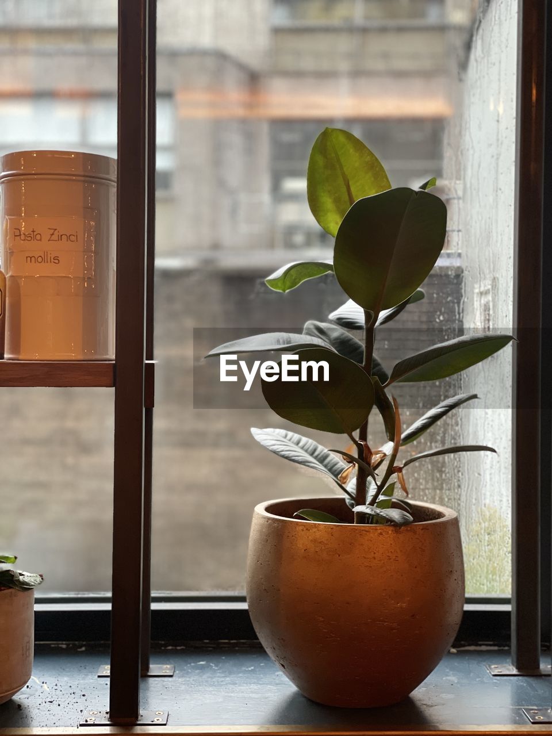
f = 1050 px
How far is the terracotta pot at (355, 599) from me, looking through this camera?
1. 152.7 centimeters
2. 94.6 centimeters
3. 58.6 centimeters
2
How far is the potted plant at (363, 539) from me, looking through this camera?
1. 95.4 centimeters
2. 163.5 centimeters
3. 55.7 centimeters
1
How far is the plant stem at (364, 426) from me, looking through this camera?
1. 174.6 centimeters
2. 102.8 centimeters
2
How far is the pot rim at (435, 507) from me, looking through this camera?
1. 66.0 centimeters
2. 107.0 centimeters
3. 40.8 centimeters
2
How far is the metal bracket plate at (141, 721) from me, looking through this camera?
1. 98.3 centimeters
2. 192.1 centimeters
1
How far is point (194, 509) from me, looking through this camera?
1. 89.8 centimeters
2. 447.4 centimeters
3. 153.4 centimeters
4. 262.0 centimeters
3
